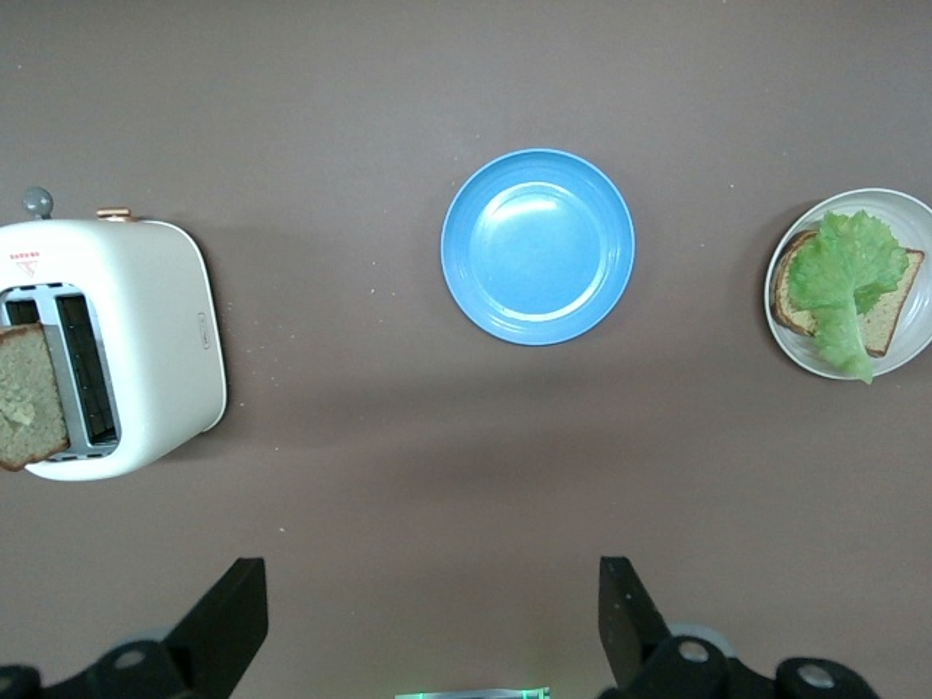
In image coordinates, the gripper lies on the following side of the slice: right.
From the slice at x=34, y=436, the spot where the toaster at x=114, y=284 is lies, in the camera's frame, 0.058 m right, 0.122 m up and 0.009 m forward.
